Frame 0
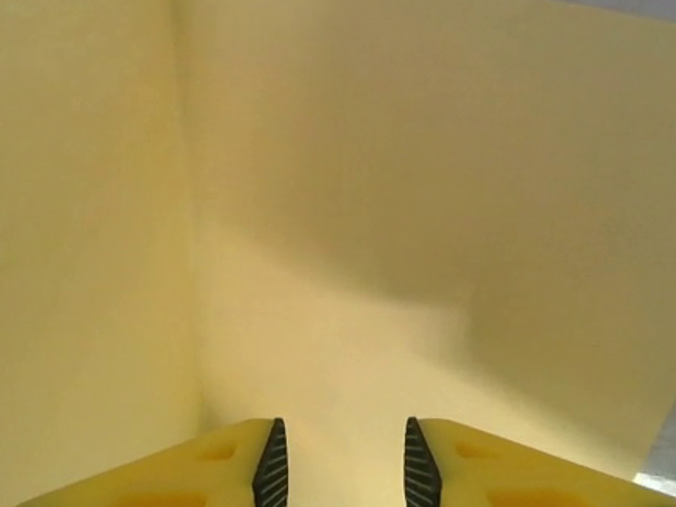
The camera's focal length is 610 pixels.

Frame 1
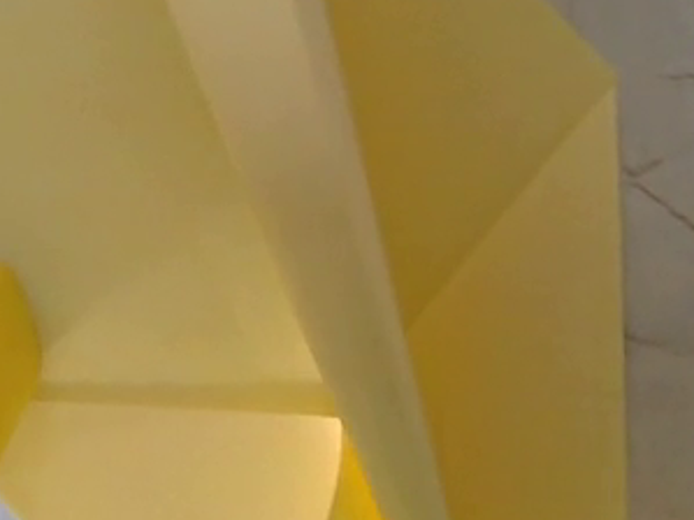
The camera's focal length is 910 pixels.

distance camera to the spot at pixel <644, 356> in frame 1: 0.096 metres
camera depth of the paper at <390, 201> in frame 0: 0.097 metres
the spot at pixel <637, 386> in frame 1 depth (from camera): 0.098 metres
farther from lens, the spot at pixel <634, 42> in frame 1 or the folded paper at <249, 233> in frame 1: the folded paper at <249, 233> in frame 1
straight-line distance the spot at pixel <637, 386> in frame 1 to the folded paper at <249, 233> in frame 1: 0.051 metres
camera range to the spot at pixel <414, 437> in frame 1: 0.111 metres
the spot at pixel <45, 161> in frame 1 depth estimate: 0.122 metres
